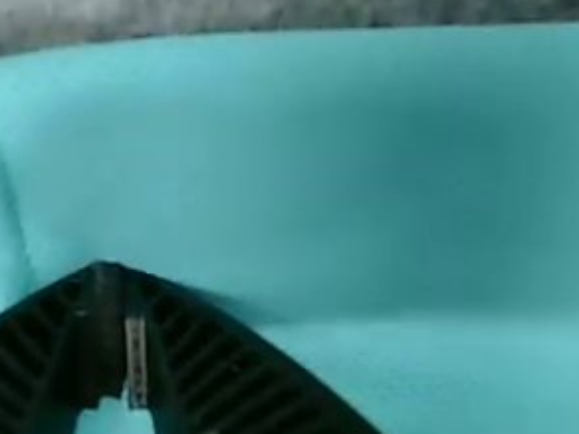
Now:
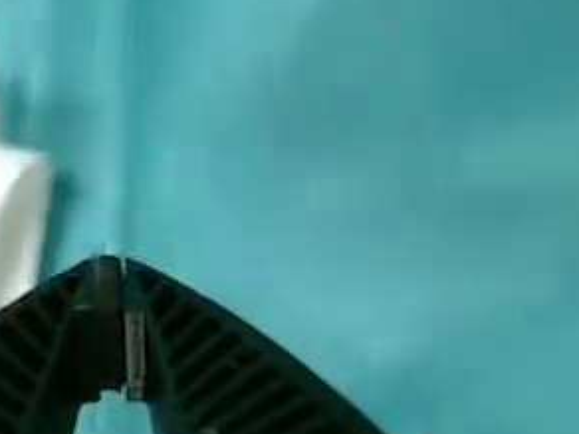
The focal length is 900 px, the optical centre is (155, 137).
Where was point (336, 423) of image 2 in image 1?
on the gripper
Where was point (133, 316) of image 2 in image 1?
on the gripper
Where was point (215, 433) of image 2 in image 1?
on the gripper
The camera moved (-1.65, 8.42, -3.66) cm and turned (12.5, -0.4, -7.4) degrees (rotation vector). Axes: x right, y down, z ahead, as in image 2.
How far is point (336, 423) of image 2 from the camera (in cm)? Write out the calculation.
In image 1: it moves with the camera, so can't triangulate
Depth by eye ≈ 9.2 cm
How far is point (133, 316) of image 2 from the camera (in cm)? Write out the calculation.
In image 1: it moves with the camera, so can't triangulate
Depth by eye ≈ 11.5 cm
